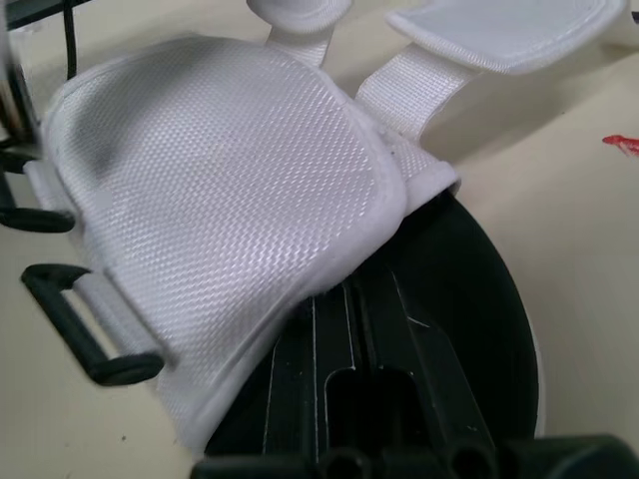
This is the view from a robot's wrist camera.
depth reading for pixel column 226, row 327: 7.7 centimetres
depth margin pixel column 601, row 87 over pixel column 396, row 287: 10.8 centimetres
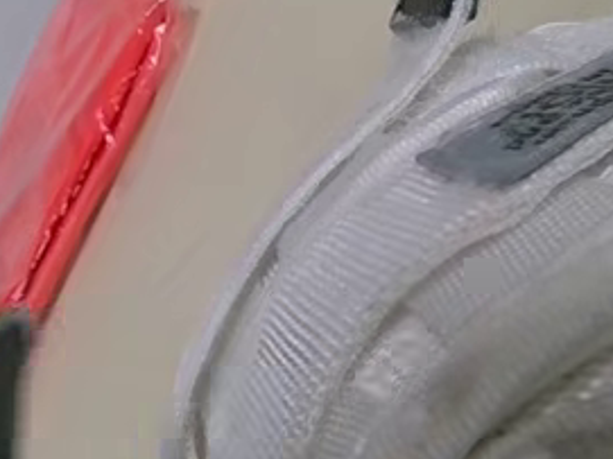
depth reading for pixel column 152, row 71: 41.1 centimetres
